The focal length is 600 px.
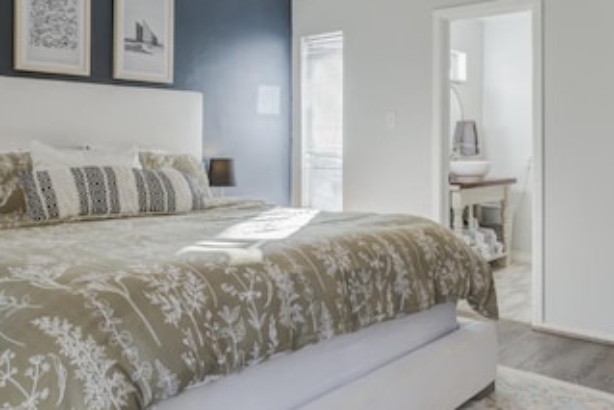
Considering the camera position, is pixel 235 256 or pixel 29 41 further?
pixel 29 41

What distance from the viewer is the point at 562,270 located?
3.90 meters

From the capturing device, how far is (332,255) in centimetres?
209

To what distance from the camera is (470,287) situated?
2.71 m

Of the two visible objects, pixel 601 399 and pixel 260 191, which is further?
pixel 260 191

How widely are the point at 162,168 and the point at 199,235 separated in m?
1.26

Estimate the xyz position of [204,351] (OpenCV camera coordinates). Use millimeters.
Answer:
(-263, 367, 1580)

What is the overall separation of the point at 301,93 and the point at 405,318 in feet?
10.5

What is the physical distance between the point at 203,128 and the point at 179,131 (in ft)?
1.11

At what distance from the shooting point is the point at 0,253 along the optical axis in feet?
6.33

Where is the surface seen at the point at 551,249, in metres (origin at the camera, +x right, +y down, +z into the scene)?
(1.57, 0.27, 3.92)

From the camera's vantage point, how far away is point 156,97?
4.05 m

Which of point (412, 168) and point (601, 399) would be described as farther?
point (412, 168)

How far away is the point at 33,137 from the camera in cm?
342

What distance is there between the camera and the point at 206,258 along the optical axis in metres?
1.83

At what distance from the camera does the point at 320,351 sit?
6.83 feet

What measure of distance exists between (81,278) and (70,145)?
2256mm

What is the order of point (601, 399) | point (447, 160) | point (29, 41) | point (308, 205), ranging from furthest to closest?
1. point (308, 205)
2. point (447, 160)
3. point (29, 41)
4. point (601, 399)

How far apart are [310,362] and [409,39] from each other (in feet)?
10.3

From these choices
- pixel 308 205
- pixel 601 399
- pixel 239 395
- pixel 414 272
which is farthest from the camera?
pixel 308 205

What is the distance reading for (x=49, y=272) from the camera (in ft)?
5.41

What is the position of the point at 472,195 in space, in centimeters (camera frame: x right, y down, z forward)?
(138, -10, 503)

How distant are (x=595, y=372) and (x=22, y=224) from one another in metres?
2.95
